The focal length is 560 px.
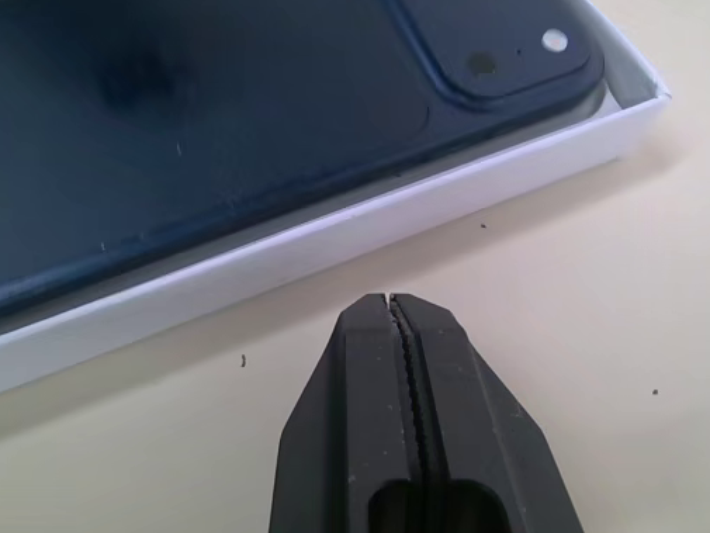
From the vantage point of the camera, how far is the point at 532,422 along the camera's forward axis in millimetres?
67

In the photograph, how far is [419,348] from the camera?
75 mm

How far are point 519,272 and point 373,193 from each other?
3.9 cm

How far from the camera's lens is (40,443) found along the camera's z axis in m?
0.109

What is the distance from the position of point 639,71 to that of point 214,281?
11.7 cm

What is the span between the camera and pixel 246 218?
0.115 metres

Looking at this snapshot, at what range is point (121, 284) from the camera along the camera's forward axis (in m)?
0.112

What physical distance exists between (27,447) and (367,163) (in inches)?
3.61

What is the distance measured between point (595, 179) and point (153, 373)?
117mm

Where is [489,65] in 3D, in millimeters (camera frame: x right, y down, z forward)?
(32, -48, 135)

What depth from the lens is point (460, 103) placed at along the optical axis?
0.130 metres

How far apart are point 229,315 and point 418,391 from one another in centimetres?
6.3

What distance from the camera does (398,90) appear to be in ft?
0.428

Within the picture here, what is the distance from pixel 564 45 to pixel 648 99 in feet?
0.081

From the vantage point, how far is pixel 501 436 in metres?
0.064

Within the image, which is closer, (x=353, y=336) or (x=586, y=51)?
(x=353, y=336)

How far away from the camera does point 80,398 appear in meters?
0.113

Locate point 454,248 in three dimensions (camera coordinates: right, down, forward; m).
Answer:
(0.024, -0.004, 0.132)

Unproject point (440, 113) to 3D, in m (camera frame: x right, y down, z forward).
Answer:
(0.020, -0.035, 0.129)

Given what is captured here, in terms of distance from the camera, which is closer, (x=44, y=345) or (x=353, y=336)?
(x=353, y=336)
